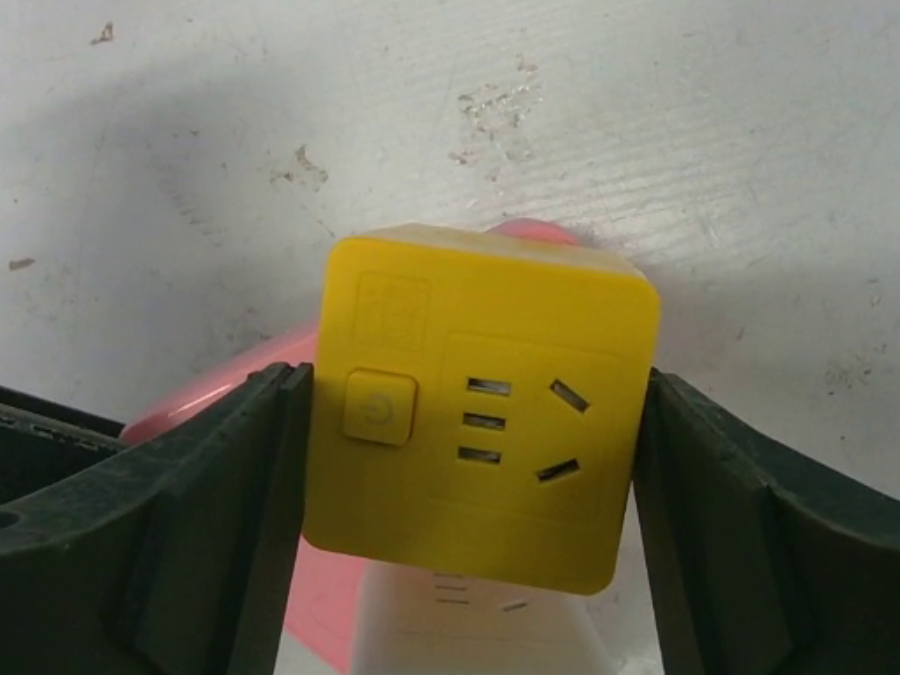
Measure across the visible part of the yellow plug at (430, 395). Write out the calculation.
Physical size ≈ 5.7 cm
Endpoints: (314, 377), (636, 429)
Size in the image = sqrt((636 - 314)^2 + (429 - 377)^2) = 326 px
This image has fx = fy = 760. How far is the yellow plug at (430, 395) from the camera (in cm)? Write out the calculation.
Depth = focal length * physical size / size in the image = 760 * 5.7 / 326 = 13.3 cm
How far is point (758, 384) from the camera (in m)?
0.216
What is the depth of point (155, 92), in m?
0.271
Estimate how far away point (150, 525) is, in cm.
7.7
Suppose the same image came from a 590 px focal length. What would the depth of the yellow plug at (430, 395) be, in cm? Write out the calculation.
Depth = focal length * physical size / size in the image = 590 * 5.7 / 326 = 10.3 cm
